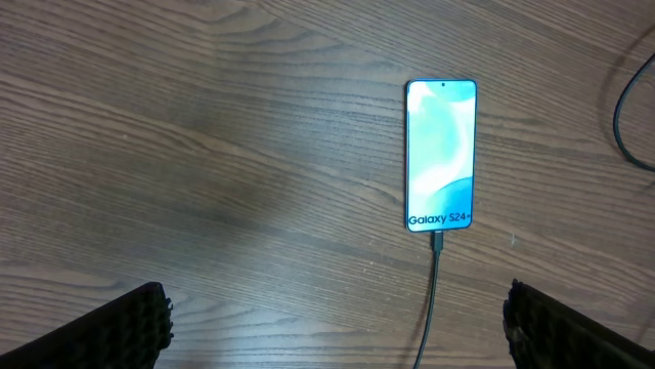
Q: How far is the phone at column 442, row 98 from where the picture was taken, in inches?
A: 13.2 in
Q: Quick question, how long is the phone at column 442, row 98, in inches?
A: 6.2 in
